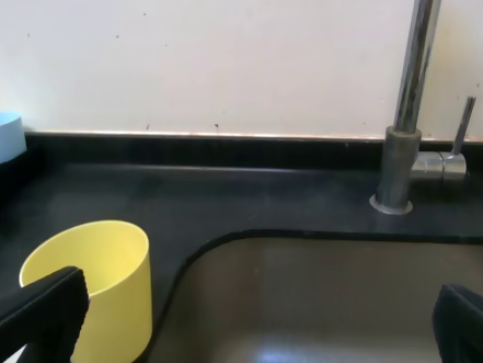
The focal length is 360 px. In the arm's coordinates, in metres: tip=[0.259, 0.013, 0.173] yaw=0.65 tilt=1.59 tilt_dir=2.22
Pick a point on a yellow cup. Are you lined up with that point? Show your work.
Yellow cup: pixel (104, 247)
Spot straight below the gripper: below the picture
Error right in the picture ≈ -0.132 m
Error up in the picture ≈ 0.150 m
Picture right, in the arm's axes = (cos(yaw), sin(yaw)) = (cos(0.65), sin(0.65)) = (0.796, 0.605)
Picture up, in the arm's axes = (-sin(yaw), cos(yaw)) = (-0.605, 0.796)
Move = error right * picture right + error up * picture up = -0.132 * (0.796, 0.605) + 0.150 * (-0.605, 0.796) = (-0.196, 0.040) m
Goal = tip + move = (0.259, 0.013) + (-0.196, 0.040) = (0.063, 0.053) m
Length of the move = sqrt((-0.196)^2 + 0.040^2) = 0.200 m
Lined up (within 0.02 m)? 0.200 >= 0.02, so no
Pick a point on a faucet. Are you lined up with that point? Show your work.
Faucet: pixel (409, 165)
Spot straight below the gripper: below the picture
Error right in the picture ≈ 0.166 m
Error up in the picture ≈ 0.314 m
Picture right, in the arm's axes = (cos(yaw), sin(yaw)) = (cos(0.65), sin(0.65)) = (0.796, 0.605)
Picture up, in the arm's axes = (-sin(yaw), cos(yaw)) = (-0.605, 0.796)
Move = error right * picture right + error up * picture up = 0.166 * (0.796, 0.605) + 0.314 * (-0.605, 0.796) = (-0.058, 0.350) m
Goal = tip + move = (0.259, 0.013) + (-0.058, 0.350) = (0.201, 0.363) m
Length of the move = sqrt((-0.058)^2 + 0.350^2) = 0.355 m
Lined up (within 0.02 m)? 0.355 >= 0.02, so no
